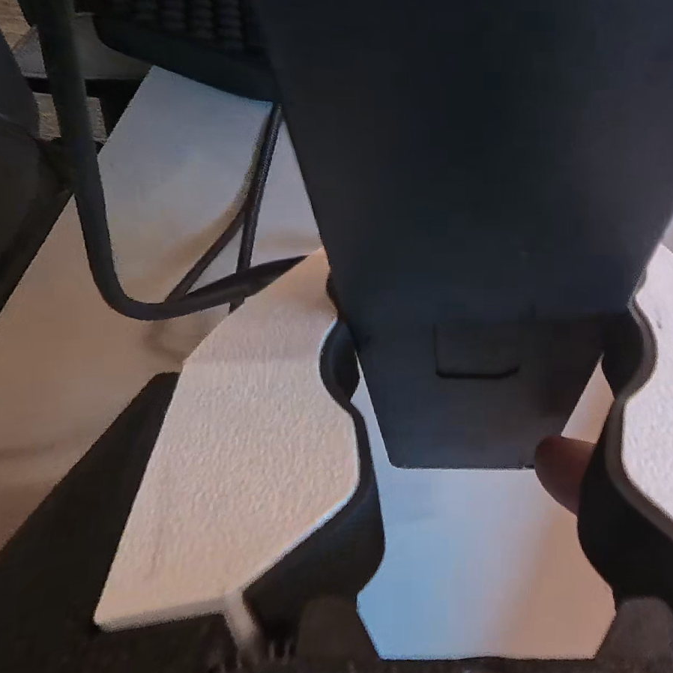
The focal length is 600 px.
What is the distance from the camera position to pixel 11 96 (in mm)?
344

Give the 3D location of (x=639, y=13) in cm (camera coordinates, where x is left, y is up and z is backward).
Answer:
(-2.7, 2.9, -4.8)

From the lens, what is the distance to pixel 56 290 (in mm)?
293

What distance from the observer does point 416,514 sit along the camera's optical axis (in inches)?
8.70

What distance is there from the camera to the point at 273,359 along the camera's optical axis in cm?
9.9

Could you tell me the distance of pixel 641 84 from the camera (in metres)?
0.054

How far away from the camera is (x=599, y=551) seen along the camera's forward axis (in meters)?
0.073

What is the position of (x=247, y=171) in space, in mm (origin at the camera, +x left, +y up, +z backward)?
(42, 90, -338)

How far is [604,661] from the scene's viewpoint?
0.051 m

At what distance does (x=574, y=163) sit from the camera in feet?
0.212

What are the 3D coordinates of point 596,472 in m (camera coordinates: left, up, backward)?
(-0.035, -0.018, -0.075)

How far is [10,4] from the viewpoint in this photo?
75.12 inches
